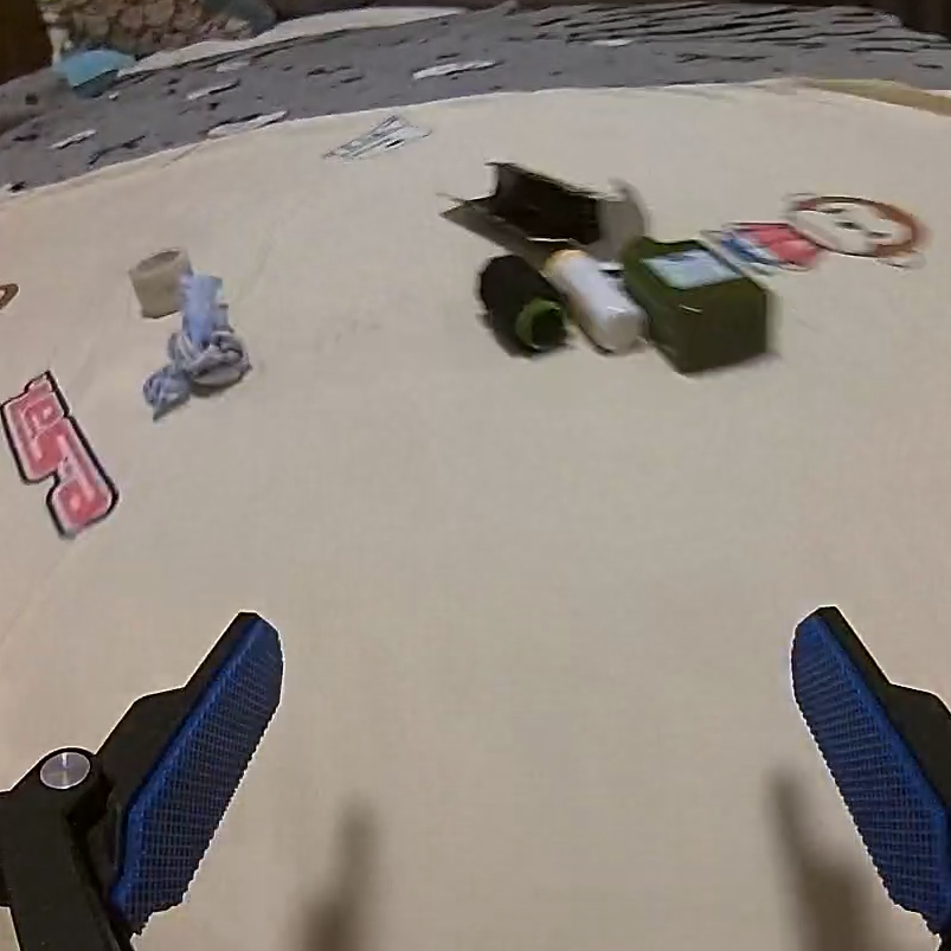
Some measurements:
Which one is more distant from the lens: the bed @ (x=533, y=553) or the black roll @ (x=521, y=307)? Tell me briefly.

The black roll, I'd say.

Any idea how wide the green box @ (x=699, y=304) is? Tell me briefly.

Best guess: 1.9 in.

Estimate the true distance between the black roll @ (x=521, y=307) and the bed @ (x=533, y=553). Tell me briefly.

Best guess: 4.3 in.

